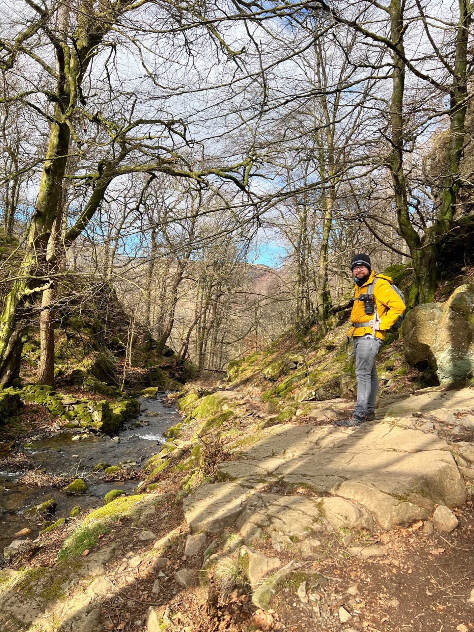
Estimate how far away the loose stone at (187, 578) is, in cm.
247.9
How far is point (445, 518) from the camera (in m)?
2.488
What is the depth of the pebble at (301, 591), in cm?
201.4
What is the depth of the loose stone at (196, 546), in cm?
277.5
